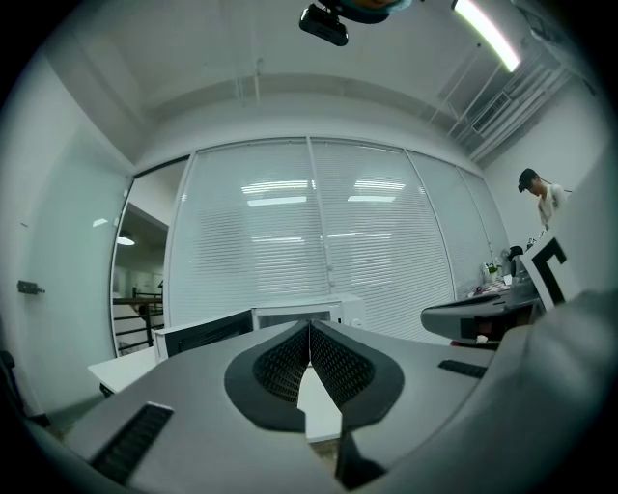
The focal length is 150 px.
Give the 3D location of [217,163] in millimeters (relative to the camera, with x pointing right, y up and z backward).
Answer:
(-807, 759, -1063)

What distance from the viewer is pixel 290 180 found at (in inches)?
40.86

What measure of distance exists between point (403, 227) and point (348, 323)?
90.2 cm

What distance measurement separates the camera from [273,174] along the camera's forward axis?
1049 millimetres

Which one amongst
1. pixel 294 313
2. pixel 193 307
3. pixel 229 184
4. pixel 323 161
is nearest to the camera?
pixel 294 313

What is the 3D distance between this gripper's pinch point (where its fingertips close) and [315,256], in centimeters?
78.3

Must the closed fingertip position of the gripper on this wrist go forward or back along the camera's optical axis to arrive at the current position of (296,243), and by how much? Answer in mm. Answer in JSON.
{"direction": "forward", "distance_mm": 798}

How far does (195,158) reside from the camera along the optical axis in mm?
1066

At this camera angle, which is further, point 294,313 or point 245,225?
point 245,225

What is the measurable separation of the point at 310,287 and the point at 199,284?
71.9cm

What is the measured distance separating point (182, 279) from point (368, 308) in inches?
48.33

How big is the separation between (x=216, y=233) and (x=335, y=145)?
1.273 m

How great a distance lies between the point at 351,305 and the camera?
1.522ft

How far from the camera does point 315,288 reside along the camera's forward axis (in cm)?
84.2

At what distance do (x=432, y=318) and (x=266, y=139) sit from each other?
1.569 meters

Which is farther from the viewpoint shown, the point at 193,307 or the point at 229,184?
the point at 229,184

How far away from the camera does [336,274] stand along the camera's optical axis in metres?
0.864

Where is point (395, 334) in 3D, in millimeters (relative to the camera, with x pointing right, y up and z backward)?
(565, -560, -782)

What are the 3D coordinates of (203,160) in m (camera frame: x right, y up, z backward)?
(-0.989, 0.830, -1.067)

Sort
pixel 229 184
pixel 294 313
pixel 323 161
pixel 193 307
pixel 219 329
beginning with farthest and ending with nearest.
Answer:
pixel 323 161 → pixel 229 184 → pixel 193 307 → pixel 294 313 → pixel 219 329

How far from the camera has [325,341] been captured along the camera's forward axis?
84mm

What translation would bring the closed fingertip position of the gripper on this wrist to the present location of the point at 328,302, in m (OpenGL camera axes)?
(0.065, -0.141, -0.392)

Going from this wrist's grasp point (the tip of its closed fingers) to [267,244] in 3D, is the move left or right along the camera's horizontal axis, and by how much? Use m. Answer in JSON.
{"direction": "left", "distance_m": 0.264}

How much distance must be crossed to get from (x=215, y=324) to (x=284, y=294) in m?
0.524

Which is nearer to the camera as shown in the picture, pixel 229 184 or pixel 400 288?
pixel 400 288

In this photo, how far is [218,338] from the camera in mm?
317

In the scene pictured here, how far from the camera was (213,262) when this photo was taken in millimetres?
844
